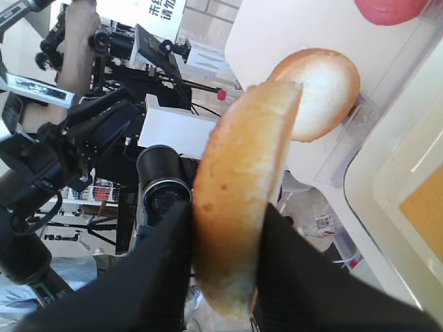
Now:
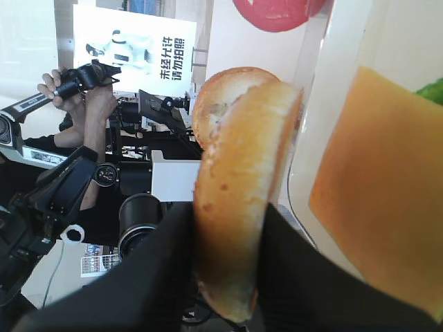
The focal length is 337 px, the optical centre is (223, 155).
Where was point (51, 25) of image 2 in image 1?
out of view
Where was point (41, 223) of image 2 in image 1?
[73, 158]
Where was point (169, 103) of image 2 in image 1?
[168, 46]
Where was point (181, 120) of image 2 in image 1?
[176, 67]
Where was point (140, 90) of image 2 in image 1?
[138, 26]
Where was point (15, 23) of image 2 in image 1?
out of view
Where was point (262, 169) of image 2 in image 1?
moved
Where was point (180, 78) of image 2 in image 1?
[169, 18]
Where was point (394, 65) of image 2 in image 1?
out of view
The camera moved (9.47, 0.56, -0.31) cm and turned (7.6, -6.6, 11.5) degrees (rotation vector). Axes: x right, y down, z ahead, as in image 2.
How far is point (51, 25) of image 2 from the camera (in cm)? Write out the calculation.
Match in image 1: out of view, so can't triangulate
Depth by eye ≈ 297.9 cm
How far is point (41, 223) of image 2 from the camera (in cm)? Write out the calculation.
Match in image 1: (73, 158)
Lens distortion: small
Without the rotation = (73, 158) rotated by (-7.6, 6.6, -11.5) degrees = (123, 227)
Parallax in x = 123 - 41 = 82 px
Pixels from centre = 123 - 223 = -100 px
Depth = (focal length · move right - pixels from centre · move ahead) / parallax = (337 · 9.47 - (-100) · (-0.31)) / 82 = (3191.39 - 31) / 82 = 3160.39 / 82 = 38.5 cm
